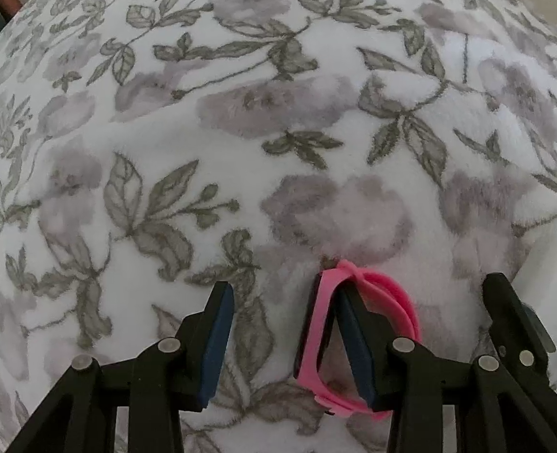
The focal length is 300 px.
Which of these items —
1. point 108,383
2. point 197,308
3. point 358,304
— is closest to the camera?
point 108,383

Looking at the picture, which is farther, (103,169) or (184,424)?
(103,169)

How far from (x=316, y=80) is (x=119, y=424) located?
8.15 inches

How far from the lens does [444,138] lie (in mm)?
131

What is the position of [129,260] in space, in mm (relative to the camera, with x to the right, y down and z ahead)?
(-75, 18, 136)

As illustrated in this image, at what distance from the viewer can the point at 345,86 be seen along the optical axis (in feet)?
0.427

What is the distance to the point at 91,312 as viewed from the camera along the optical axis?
13.2cm

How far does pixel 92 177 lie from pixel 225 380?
5.18 inches

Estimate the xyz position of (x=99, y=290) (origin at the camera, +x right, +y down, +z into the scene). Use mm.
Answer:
(-94, 35, 134)

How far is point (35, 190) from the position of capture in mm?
152

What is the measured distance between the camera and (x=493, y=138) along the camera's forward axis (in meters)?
0.127

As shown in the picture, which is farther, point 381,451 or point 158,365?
point 381,451

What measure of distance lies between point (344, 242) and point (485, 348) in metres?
0.091

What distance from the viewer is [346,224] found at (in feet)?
0.428

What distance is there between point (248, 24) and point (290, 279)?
165 millimetres

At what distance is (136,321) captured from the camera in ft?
0.423

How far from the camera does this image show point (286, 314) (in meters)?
0.124
